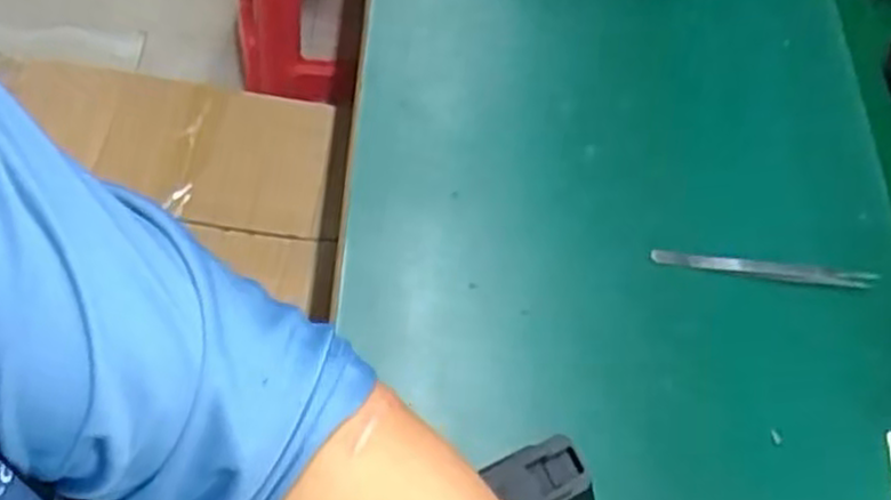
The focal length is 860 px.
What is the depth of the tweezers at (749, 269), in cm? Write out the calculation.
Edge pixels: (650, 257), (875, 284)
Actual span across the line of sight ~ 13.8 cm
Apparent span = sqrt((875 - 650)**2 + (284 - 257)**2) = 227 px
Distance from the camera = focal length * actual span / apparent span = 860 * 13.8 / 227 = 52.3 cm
